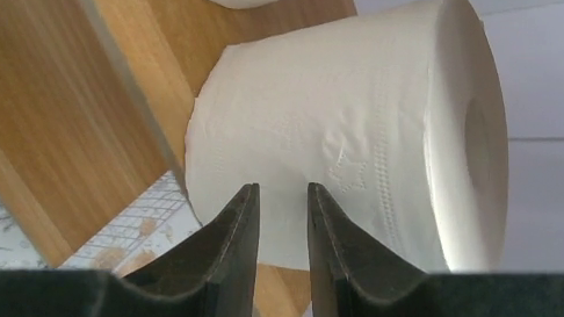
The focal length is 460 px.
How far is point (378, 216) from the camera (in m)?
0.135
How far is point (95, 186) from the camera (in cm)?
40.8
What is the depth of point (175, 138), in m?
0.183
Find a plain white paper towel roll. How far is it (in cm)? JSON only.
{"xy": [377, 108], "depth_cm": 13.3}
